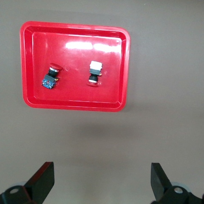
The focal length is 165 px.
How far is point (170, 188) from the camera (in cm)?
10.8
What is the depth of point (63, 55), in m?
0.531
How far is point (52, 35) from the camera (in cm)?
51.7
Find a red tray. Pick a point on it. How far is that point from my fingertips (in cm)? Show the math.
Where the fingertips would meet: pixel (103, 166), depth ≈ 16.4 cm
Red tray: pixel (74, 91), depth ≈ 55.6 cm
Forward = object depth - fingertip depth = 55.6 - 16.4 = 39.2 cm
Right of the fingertips ≈ -12.1 cm
Down from the fingertips ≈ -10.5 cm
Distance = sqrt(forward^2 + right^2 + down^2) = sqrt(39.2^2 + (-12.1)^2 + (-10.5)^2) = 42.3 cm
